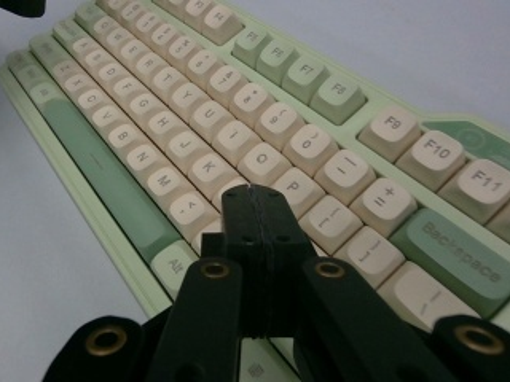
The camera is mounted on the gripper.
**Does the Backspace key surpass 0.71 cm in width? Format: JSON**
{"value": true}

